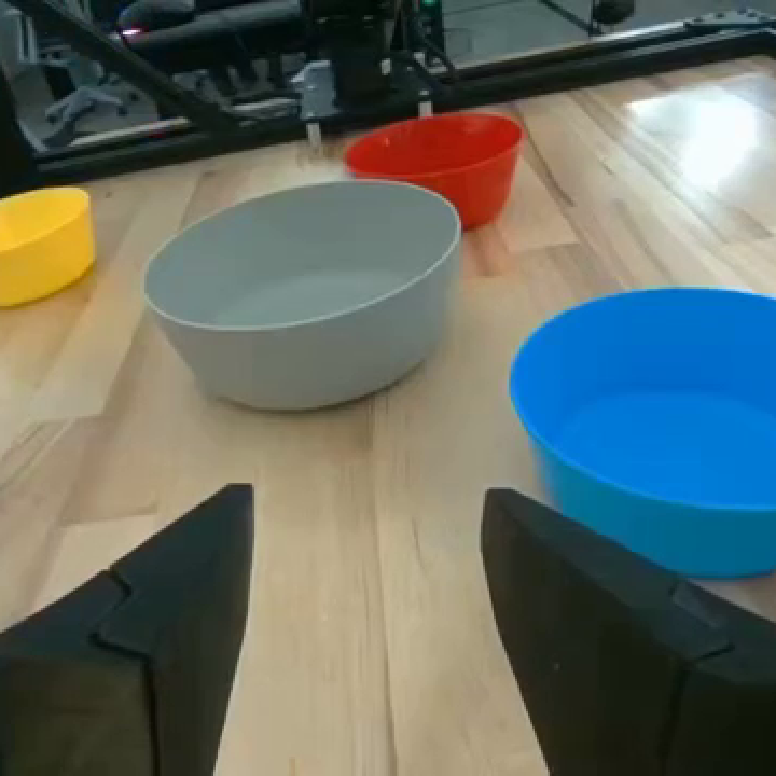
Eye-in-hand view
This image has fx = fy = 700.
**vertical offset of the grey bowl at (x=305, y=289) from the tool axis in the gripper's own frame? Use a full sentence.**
The gripper's vertical error to the grey bowl at (x=305, y=289), expressed in its own frame, is 3.3 centimetres down.

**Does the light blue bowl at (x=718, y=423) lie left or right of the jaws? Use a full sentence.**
The light blue bowl at (x=718, y=423) is positioned to the gripper's right.

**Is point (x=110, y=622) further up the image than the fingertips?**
No.

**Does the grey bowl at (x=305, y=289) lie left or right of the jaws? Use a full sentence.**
The grey bowl at (x=305, y=289) is positioned to the gripper's left.

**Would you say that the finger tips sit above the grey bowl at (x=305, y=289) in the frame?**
No.

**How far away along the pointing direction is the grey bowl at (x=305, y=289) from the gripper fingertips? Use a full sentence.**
The approach-axis offset between the TCP and the grey bowl at (x=305, y=289) is 31.6 centimetres.

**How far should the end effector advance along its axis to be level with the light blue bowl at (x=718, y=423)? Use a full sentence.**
The axial distance from the jaws to the light blue bowl at (x=718, y=423) is 15.2 centimetres.

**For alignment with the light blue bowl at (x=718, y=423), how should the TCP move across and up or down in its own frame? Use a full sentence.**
Aligning the claw with the light blue bowl at (x=718, y=423) in the end effector's frame takes 14.6 centimetres to the right and 5.0 centimetres down.

